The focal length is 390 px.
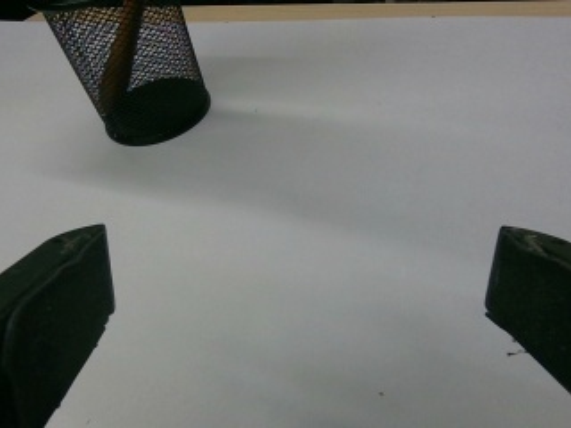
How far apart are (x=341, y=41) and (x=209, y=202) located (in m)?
0.20

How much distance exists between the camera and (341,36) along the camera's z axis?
1.107 ft

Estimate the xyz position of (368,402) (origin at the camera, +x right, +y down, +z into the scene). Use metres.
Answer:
(0.030, 0.068, 0.142)

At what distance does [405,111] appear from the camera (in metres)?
0.25

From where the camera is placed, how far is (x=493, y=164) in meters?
0.21

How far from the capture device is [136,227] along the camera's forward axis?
0.705 ft

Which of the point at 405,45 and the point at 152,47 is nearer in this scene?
the point at 152,47

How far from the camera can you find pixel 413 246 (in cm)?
18.4

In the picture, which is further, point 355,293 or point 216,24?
point 216,24

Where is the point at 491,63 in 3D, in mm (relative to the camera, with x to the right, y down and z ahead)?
(144, -106, 278)

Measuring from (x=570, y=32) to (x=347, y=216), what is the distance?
0.24 meters

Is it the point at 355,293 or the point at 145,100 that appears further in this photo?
the point at 145,100

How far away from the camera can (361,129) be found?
248 millimetres

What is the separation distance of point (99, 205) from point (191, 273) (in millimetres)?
88

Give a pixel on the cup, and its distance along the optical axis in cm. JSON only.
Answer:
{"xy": [140, 72], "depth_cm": 23.7}

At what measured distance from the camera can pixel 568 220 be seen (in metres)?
0.18

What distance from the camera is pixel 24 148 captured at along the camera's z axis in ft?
0.94

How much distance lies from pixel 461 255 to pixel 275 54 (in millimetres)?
237
